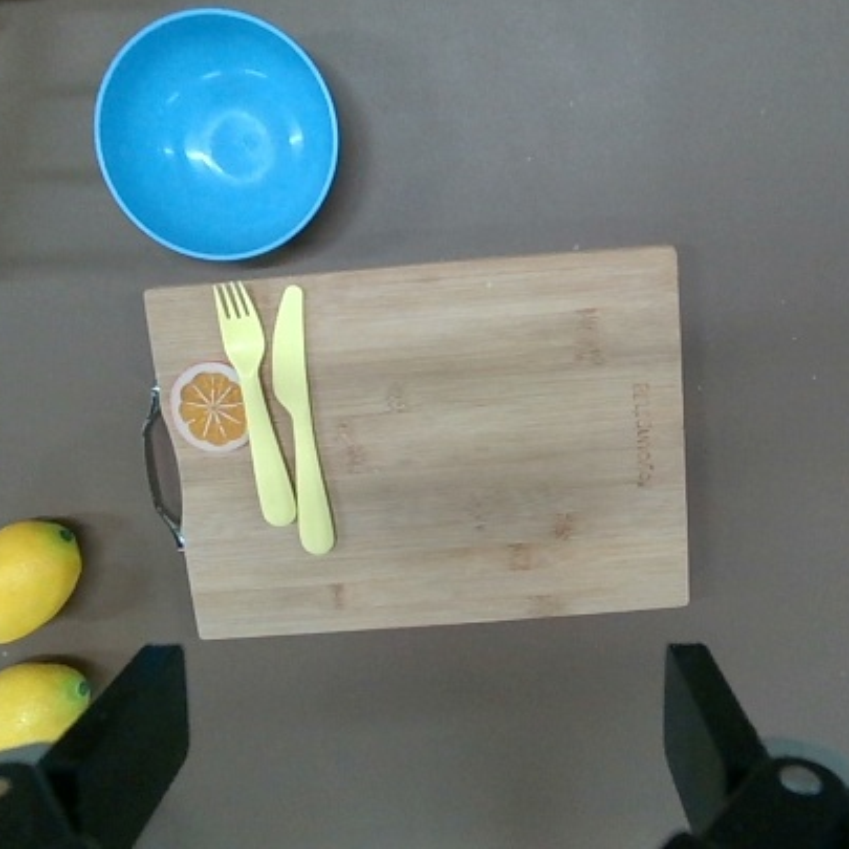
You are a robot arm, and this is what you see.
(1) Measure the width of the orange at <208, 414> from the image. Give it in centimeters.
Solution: 4.8cm
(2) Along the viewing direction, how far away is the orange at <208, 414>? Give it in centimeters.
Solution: 51.1cm
